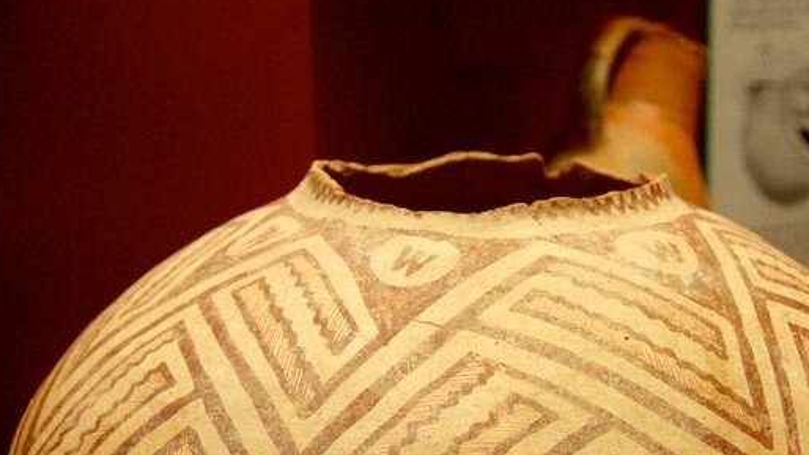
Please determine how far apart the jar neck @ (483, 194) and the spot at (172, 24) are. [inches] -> around 10.6 in
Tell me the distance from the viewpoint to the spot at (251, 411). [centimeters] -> around 95.9 cm
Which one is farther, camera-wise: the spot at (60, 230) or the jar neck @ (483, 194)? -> the spot at (60, 230)
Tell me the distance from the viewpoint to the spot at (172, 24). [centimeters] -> around 135.4 cm
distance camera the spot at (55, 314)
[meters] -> around 1.432 m
